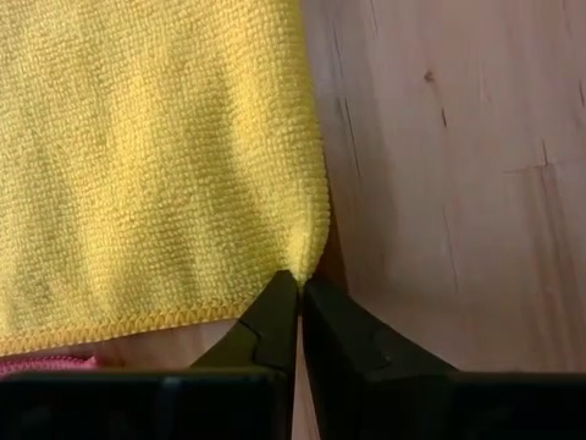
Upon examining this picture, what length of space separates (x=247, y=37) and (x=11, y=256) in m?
0.091

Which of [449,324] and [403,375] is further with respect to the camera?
[449,324]

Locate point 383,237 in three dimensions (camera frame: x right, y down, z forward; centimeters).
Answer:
(2.4, 0.5, 10.5)

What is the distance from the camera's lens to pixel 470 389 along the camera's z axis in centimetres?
3.5

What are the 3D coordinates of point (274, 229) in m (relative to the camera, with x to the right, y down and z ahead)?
(-0.005, 0.002, 0.103)

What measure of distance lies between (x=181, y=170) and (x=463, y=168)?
7.2cm

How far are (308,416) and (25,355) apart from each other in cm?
8.7

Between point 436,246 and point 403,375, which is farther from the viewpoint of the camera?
point 436,246

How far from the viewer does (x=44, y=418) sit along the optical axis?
33 mm

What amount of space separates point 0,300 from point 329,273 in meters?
0.096

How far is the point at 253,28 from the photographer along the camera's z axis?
0.328ft

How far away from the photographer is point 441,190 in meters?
0.103

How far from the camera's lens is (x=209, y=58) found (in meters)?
0.102

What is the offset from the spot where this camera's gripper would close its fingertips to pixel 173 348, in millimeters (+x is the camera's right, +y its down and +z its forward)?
(-37, 17, 0)

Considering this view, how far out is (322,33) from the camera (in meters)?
0.104

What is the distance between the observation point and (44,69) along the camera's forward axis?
10.6 centimetres

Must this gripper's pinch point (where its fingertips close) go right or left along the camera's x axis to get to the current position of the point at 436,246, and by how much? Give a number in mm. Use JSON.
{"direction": "right", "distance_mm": 33}

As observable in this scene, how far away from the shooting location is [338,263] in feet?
0.348

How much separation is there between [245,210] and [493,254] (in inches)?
2.53

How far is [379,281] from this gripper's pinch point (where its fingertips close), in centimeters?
2.0

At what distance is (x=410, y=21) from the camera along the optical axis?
0.335 feet

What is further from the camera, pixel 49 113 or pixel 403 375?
pixel 49 113

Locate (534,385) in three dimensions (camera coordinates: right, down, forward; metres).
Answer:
(0.021, 0.015, 0.036)
